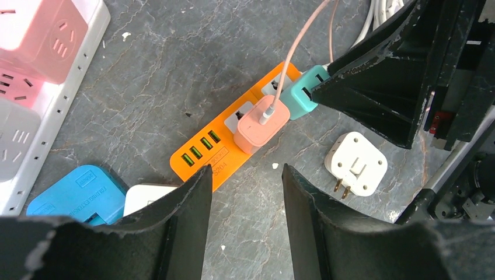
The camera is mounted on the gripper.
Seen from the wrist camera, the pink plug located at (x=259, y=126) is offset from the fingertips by 9 mm right.
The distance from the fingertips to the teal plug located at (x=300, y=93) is 90 mm.
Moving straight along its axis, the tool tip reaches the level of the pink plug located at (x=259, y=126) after 53 mm.
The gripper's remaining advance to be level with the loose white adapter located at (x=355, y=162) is 79 mm.
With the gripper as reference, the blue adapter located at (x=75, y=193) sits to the left.
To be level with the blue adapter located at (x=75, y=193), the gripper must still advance 19 mm.
